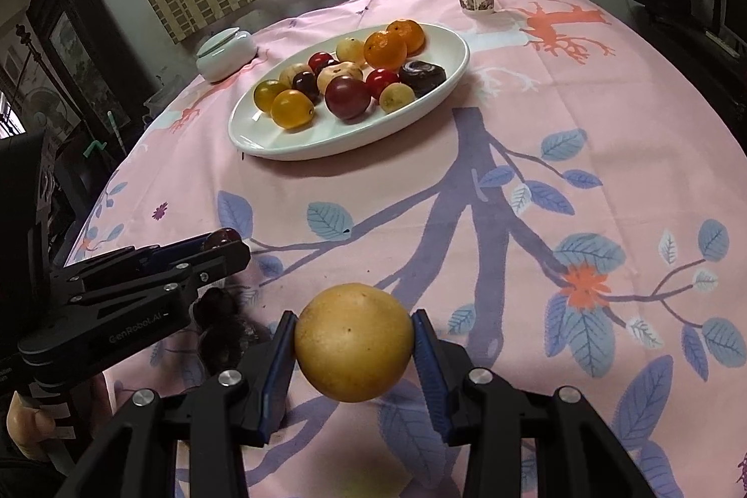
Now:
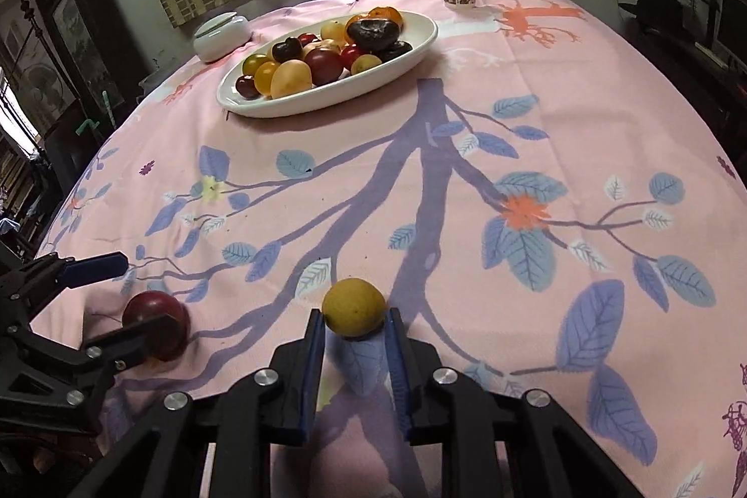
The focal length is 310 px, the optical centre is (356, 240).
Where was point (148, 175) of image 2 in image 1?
[162, 220]
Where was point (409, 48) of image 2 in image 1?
[442, 74]
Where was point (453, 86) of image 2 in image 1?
[493, 119]
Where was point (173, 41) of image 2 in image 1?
[176, 58]
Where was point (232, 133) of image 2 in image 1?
[251, 176]
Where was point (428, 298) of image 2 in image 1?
hidden
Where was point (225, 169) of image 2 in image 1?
[249, 222]
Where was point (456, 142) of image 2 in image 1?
[508, 195]
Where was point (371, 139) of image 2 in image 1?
[414, 192]
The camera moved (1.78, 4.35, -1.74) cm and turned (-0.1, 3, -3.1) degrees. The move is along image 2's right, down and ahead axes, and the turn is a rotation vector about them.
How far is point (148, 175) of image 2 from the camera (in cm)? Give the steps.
Same point in image 1: (162, 220)
Lens distortion: too large to triangulate
Depth ≈ 30.5 cm
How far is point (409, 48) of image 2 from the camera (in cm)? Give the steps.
Same point in image 1: (442, 74)
Lens distortion: too large to triangulate
Depth ≈ 25.2 cm
